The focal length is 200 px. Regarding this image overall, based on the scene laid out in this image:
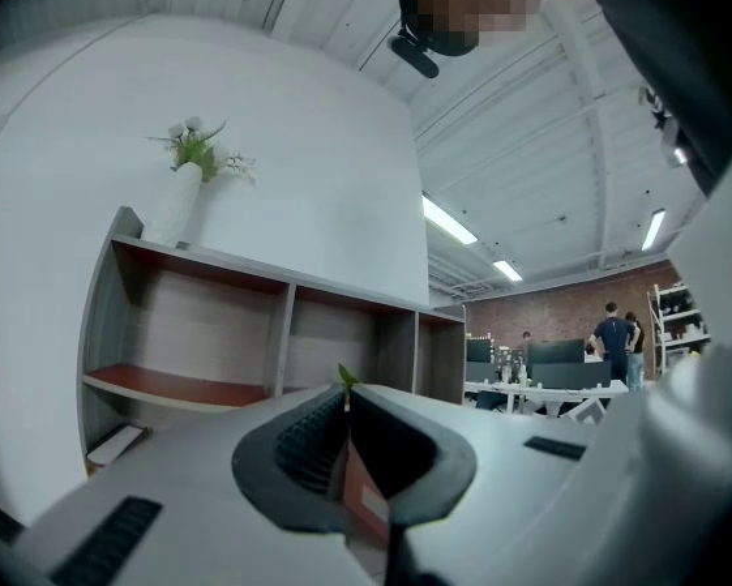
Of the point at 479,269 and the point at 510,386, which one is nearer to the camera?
the point at 510,386

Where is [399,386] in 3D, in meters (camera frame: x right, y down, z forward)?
(0.087, 0.234, 0.467)

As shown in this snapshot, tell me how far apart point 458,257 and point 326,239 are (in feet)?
12.392

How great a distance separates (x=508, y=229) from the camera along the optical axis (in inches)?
104.12

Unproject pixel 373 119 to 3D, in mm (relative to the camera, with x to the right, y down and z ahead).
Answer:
(62, -893, 813)

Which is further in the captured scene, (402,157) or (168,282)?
(402,157)

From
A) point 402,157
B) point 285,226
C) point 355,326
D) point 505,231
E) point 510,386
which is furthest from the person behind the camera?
point 505,231

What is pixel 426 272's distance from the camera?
0.790 metres

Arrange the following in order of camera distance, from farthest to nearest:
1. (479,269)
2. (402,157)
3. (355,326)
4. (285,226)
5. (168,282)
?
(479,269) → (402,157) → (355,326) → (285,226) → (168,282)

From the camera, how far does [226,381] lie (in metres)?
0.325

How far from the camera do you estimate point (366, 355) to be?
0.544 metres

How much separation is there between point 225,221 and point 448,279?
4892 millimetres

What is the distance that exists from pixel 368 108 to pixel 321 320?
1.114 m

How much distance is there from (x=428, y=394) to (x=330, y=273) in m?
0.556

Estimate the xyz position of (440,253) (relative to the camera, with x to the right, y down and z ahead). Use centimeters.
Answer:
(142.4, -73.6, 363.3)

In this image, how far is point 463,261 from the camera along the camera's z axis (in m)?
3.859

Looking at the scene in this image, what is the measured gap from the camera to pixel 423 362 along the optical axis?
0.677 meters

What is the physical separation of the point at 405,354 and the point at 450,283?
4793 millimetres

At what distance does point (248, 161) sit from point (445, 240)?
328.6 centimetres

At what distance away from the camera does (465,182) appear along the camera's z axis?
1.961m

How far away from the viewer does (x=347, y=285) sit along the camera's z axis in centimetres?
54.9

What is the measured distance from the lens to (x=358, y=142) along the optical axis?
698 millimetres

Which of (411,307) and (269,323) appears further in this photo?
(411,307)
